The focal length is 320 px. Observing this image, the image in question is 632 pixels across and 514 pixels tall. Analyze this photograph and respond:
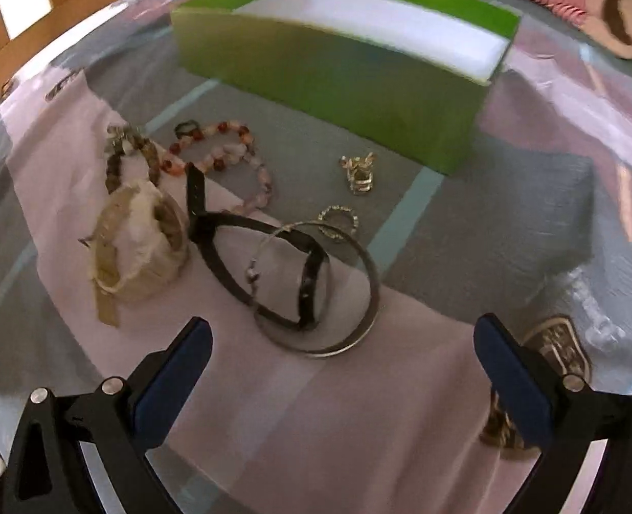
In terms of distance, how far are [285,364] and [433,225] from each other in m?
0.11

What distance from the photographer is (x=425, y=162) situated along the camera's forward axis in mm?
183

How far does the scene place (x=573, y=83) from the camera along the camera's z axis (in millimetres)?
258

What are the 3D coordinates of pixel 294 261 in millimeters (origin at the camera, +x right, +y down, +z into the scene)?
(-11, 2, 157)

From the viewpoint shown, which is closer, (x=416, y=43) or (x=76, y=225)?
(x=76, y=225)

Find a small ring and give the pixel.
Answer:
(339,223)

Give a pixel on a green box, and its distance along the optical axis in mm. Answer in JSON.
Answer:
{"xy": [344, 64], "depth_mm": 156}

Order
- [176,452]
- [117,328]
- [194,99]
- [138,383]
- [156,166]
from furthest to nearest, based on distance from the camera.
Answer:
[194,99] > [156,166] > [117,328] > [176,452] > [138,383]

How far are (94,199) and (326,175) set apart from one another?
16.6 centimetres

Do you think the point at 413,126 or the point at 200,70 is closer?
the point at 413,126

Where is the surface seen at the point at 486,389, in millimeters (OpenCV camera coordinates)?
(75, 62, 118)

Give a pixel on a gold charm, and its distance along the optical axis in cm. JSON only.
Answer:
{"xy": [360, 174], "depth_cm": 17.6}

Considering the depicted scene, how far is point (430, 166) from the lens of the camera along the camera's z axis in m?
0.18

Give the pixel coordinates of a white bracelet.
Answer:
[137, 243]

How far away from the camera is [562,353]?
0.389ft

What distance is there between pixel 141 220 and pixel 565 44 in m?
0.65

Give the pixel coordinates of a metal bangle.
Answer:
(329,294)

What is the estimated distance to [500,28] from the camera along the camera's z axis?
210 mm

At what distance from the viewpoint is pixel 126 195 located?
0.519 feet

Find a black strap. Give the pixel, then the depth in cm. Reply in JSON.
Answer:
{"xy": [252, 253], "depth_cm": 16.0}

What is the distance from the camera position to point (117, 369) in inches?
5.18

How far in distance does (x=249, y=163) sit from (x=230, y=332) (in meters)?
0.10

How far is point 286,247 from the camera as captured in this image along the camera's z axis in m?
0.16
